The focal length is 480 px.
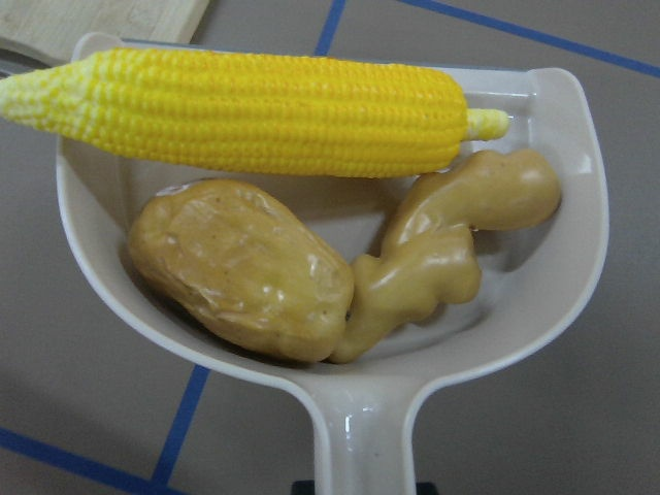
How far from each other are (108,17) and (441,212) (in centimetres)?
31.0

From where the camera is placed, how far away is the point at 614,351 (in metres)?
0.311

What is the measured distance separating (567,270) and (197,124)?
155mm

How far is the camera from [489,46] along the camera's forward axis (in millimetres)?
379

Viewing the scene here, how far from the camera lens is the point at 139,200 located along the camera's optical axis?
20.4 centimetres

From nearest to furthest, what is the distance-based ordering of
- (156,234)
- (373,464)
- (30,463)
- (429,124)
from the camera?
(373,464) → (156,234) → (429,124) → (30,463)

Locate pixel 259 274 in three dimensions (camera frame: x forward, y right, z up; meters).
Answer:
(0.165, -0.025, -0.008)

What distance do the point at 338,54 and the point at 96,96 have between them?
10.01 inches

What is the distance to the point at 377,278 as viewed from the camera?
0.189 metres

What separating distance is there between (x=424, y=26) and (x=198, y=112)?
0.284m

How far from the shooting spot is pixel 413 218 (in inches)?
7.83

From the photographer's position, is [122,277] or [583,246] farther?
[583,246]

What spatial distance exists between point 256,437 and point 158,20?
0.305m

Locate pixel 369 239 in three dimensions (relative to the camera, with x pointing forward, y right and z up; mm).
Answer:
(227, 18, 5)

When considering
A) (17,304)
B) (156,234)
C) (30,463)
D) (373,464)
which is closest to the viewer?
(373,464)

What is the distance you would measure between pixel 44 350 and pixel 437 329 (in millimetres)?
239

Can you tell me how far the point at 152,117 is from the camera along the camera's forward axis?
0.159m

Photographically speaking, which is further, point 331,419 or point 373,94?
point 373,94

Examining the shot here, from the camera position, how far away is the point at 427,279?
190 millimetres

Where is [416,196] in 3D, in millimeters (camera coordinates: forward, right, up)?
(203, 36, 23)

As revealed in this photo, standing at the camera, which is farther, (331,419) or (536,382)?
(536,382)

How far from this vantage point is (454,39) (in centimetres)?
38.0

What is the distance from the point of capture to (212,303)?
0.534 feet
